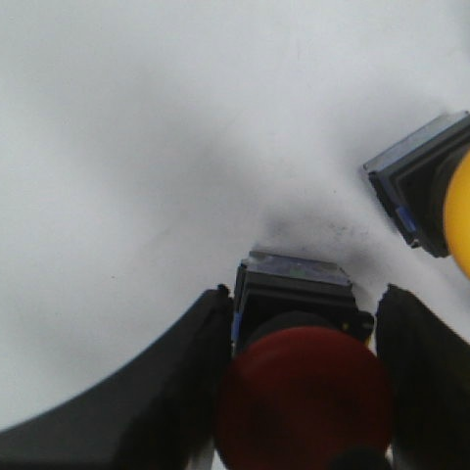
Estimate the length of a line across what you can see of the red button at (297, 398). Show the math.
Actual span ~ 3.6 cm
Edge pixels: (220, 398), (390, 398)
Span in pixels = 390 - 220 = 170 px
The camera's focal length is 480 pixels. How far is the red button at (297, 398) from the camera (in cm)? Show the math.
Distance = focal length * actual span / span in pixels = 480 * 3.6 / 170 = 10.2 cm
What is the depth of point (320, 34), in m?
0.157
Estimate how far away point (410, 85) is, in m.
0.163
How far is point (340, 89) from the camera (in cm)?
16.1
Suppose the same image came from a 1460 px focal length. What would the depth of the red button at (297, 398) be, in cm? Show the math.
Distance = focal length * actual span / span in pixels = 1460 * 3.6 / 170 = 30.9 cm
